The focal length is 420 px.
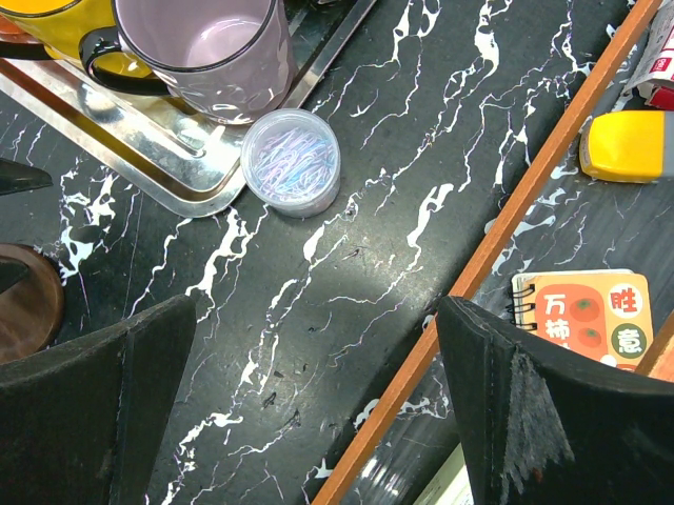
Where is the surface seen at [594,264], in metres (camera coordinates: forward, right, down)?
(0.282, 0.176, 0.006)

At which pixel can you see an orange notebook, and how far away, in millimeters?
[582,316], 263 millimeters

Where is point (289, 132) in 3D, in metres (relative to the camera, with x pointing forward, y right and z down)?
(0.245, -0.029, -0.074)

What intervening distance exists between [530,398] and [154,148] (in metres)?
0.302

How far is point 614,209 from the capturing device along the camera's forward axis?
283 millimetres

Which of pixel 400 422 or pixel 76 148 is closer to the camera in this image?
pixel 400 422

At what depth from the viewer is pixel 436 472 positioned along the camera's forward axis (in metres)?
0.279

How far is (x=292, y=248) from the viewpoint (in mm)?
295

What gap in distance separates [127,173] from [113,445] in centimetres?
25.0

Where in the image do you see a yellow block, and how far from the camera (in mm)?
[627, 145], 262 mm

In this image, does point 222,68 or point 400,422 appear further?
point 400,422

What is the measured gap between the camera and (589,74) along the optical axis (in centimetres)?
29.1

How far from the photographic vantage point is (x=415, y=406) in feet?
0.929

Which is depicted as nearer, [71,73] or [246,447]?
[246,447]

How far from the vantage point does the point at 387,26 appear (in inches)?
11.85

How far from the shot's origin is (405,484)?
0.280m

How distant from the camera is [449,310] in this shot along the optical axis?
5.37 inches

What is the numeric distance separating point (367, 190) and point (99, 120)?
0.207m

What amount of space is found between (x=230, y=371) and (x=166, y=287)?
0.249 feet
